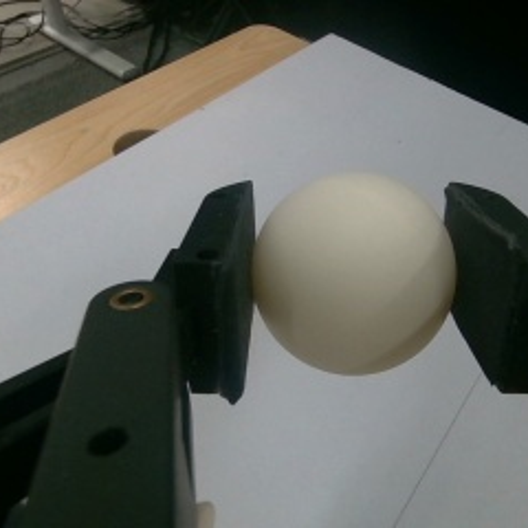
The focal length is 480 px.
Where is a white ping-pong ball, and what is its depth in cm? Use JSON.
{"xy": [353, 271], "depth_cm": 9.7}
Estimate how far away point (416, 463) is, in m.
0.24
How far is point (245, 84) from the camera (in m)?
0.45
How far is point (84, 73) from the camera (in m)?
1.64
